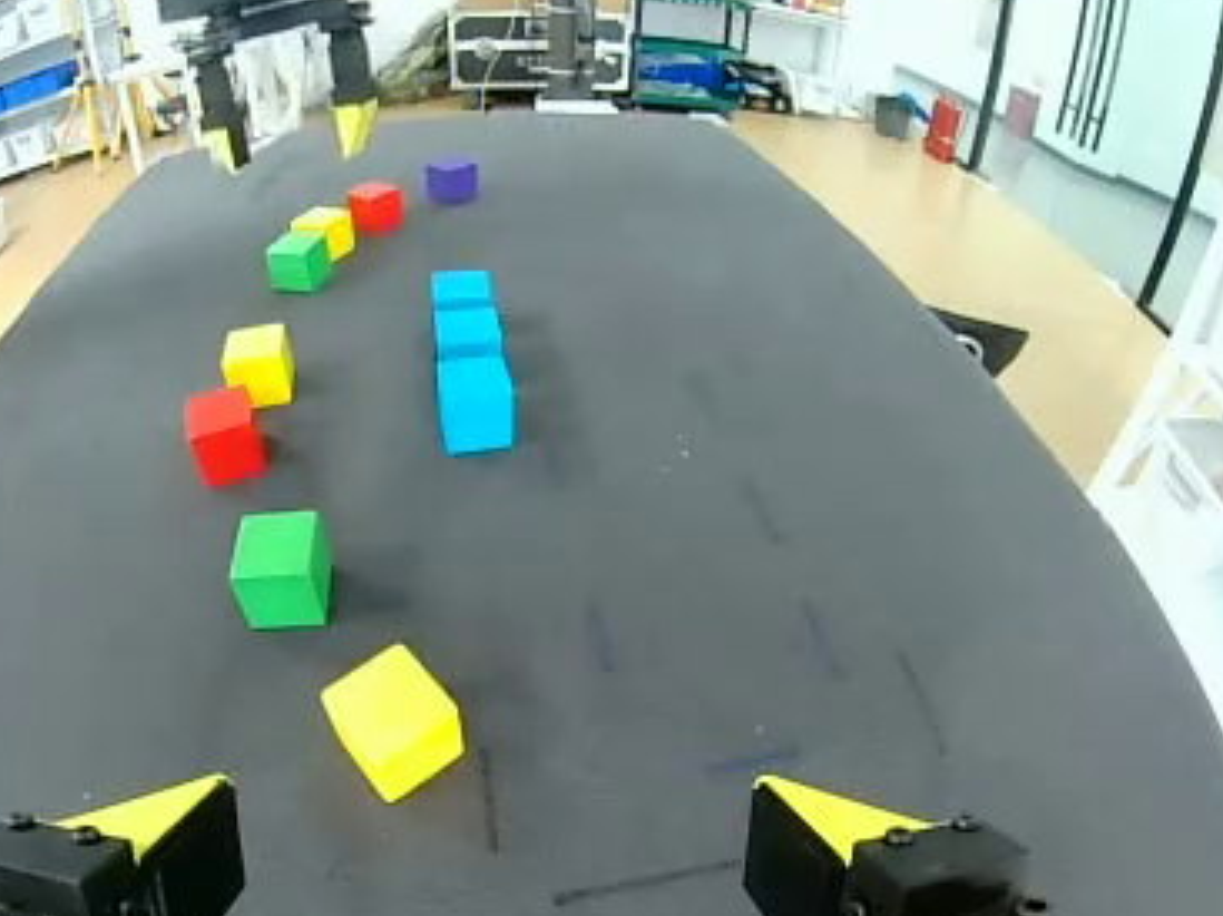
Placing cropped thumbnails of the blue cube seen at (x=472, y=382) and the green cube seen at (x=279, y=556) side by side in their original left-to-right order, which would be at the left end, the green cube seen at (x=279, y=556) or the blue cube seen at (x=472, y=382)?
the green cube
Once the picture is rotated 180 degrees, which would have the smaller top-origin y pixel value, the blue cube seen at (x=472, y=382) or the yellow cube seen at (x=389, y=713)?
the yellow cube
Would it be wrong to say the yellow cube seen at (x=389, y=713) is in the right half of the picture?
yes
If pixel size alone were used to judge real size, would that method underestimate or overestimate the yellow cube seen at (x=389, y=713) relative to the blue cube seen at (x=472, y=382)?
overestimate
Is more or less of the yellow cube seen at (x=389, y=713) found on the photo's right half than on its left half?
less
